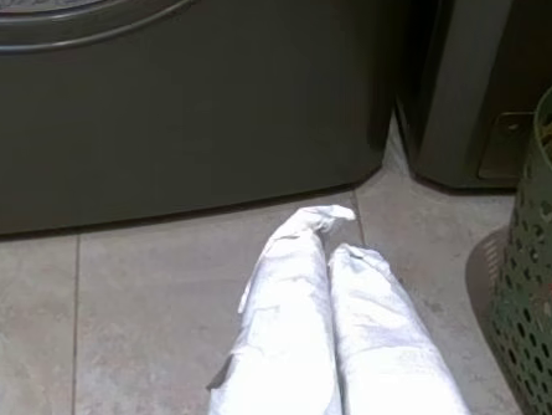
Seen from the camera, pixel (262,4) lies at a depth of 74.4 cm.
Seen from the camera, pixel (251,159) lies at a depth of 90.5 cm.
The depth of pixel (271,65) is 80.5 cm.
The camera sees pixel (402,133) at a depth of 104.4 cm.
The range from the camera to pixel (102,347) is 87.3 cm.
